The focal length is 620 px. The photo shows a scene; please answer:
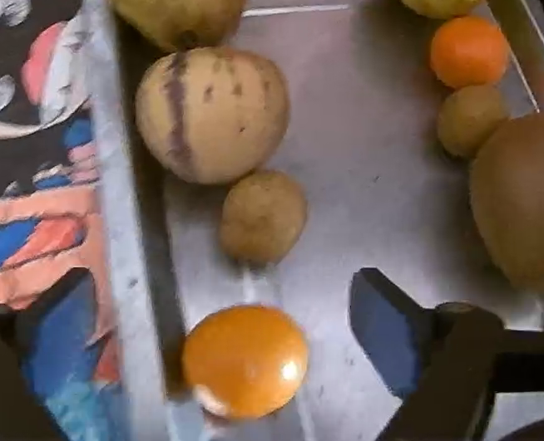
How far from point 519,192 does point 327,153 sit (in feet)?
0.24

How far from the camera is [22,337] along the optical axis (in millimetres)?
93

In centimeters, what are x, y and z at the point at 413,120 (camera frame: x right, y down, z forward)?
(5.7, -3.9, 24.1)

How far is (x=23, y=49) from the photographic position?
0.22 meters

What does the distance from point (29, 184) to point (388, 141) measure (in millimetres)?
134

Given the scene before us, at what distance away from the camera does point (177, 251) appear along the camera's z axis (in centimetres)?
20.1

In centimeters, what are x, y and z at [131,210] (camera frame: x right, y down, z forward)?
(-4.4, -0.3, 19.0)

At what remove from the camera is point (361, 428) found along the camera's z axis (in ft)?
0.63

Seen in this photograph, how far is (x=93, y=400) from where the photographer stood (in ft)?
0.59

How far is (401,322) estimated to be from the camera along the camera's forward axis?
109mm

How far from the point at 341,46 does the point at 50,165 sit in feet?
0.42

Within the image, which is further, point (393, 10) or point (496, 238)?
point (393, 10)

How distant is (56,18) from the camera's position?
0.740 feet

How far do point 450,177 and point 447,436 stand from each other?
0.18 meters

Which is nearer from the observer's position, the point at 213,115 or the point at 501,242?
the point at 213,115

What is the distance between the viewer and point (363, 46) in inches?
9.83

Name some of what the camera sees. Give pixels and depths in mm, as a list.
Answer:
- orange fruit [244, 360]: 165 mm
- steel tray [350, 86]: 241 mm
- striped melon [210, 115]: 174 mm

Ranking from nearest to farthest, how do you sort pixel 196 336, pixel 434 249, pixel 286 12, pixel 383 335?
pixel 383 335, pixel 196 336, pixel 434 249, pixel 286 12
